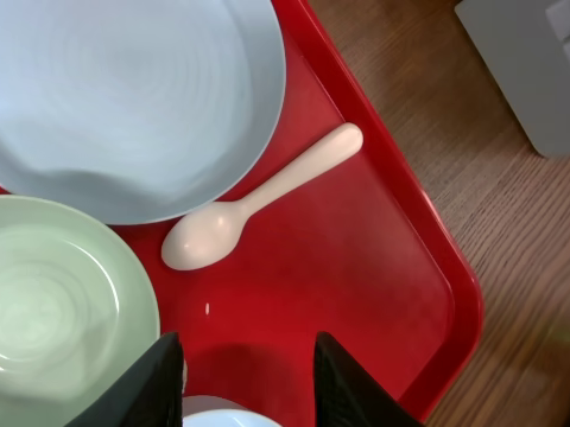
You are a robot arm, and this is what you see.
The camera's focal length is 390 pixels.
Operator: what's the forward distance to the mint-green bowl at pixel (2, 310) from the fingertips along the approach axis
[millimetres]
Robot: 81
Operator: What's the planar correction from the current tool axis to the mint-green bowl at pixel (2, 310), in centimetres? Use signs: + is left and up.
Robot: 12.5, -5.6
